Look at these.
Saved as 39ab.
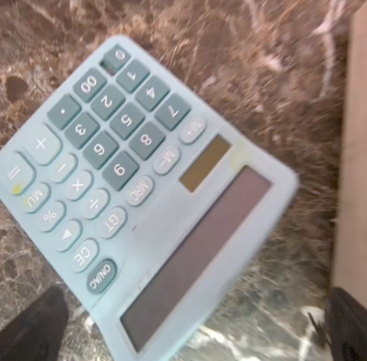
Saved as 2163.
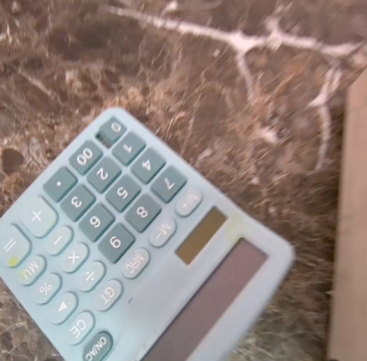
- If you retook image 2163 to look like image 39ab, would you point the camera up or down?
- down
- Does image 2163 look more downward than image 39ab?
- no
